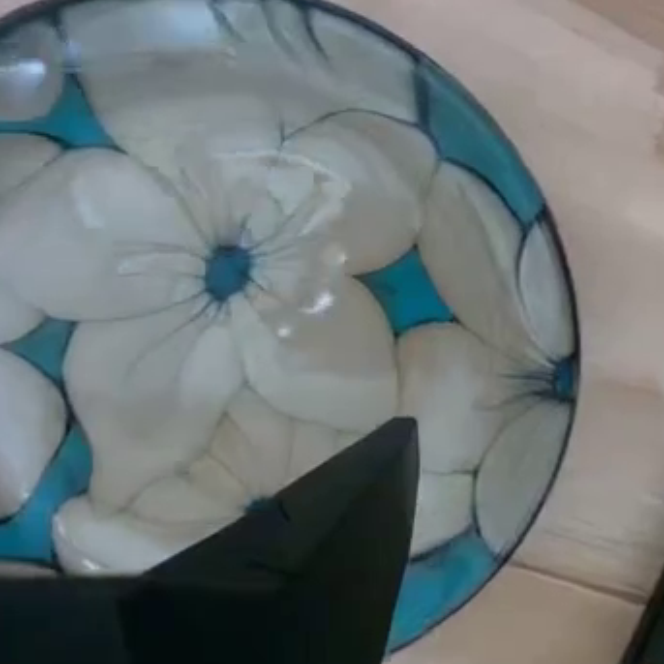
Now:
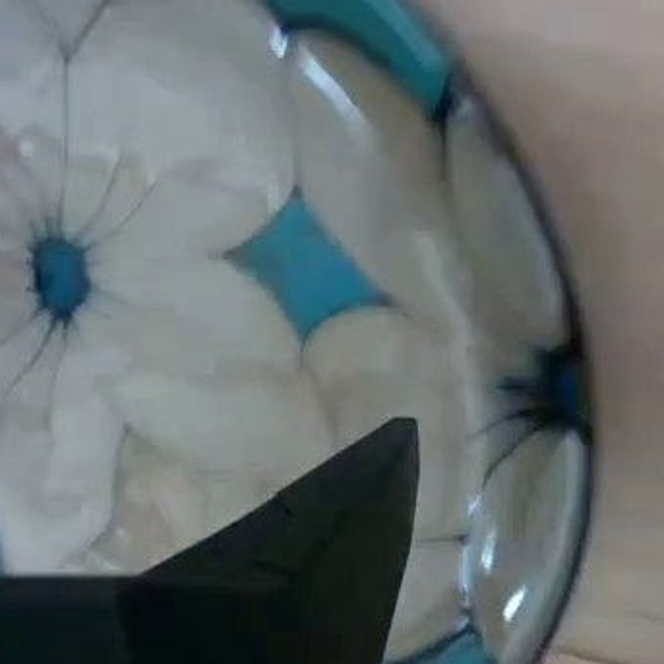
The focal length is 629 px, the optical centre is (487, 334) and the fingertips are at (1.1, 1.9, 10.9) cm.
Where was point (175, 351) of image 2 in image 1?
[299, 329]
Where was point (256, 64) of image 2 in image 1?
[414, 172]
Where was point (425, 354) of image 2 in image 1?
[476, 352]
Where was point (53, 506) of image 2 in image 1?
[155, 438]
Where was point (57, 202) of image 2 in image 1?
[240, 224]
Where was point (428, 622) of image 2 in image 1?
[450, 521]
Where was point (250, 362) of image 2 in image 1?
[354, 348]
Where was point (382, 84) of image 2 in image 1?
[497, 203]
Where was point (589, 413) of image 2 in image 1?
[572, 397]
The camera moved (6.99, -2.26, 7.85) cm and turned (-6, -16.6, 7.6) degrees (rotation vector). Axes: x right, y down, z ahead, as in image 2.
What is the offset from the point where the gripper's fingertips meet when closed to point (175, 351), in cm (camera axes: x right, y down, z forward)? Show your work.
Same point in image 1: (299, 329)
Lens distortion: small
With the camera's turn undone = (299, 329) rotated by (6, 16.6, -7.6) degrees = (482, 276)
Shift in x = 482 − 175 = 307 px
Pixels from centre = 482 − 487 = -5 px
Depth = (focal length × move right − pixels from centre × move ahead) / shift = (629 × 6.99 − (-5) × 7.85) / 307 = (4396.71 − (-39.25)) / 307 = 4435.96 / 307 = 14.4 cm
Right of the camera = (x − centre x) × depth / focal length = (175 − 487) × 14.4 / 629 = -7.1 cm
Down from the camera = (y − centre y) × depth / focal length = (351 − 334) × 14.4 / 629 = 0.4 cm
From the fingertips = (right, down, depth) − fingertips = (-7.1, 0.4, 14.4) − (1.1, 1.9, 10.9) = (-8.2, -1.5, 3.5) cm
Between the fingers? no
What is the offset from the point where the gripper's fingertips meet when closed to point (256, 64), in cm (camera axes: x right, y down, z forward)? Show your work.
Same point in image 1: (414, 172)
Lens distortion: small
With the camera's turn undone = (414, 172) rotated by (6, 16.6, -7.6) degrees = (572, 98)
Shift in x = 572 − 256 = 316 px
Pixels from centre = 572 − 487 = 85 px
Depth = (focal length × move right − pixels from centre × move ahead) / shift = (629 × 6.99 − 85 × 7.85) / 316 = (4396.71 − 667.25) / 316 = 3729.46 / 316 = 11.8 cm
Right of the camera = (x − centre x) × depth / focal length = (256 − 487) × 11.8 / 629 = -4.3 cm
Down from the camera = (y − centre y) × depth / focal length = (64 − 334) × 11.8 / 629 = -5.1 cm
From the fingertips = (right, down, depth) − fingertips = (-4.3, -5.1, 11.8) − (1.1, 1.9, 10.9) = (-5.4, -7.0, 0.9) cm
Between the fingers? no
